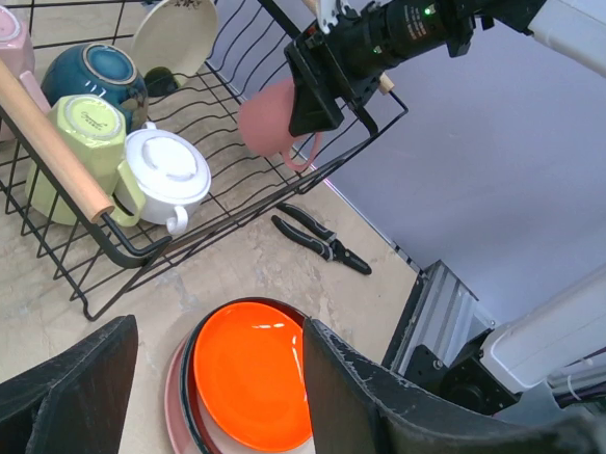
Q1. If the salmon mug at 266,111 and the yellow-green mug at 86,119 swapped places, which one would move leftward in the picture, the salmon mug at 266,111 or the yellow-green mug at 86,119?
A1. The salmon mug.

Q2. So that the arms' paths don't cross, which object should the left-hand arm in the image handle, the salmon mug at 266,111 or the yellow-green mug at 86,119?
A2. The yellow-green mug.

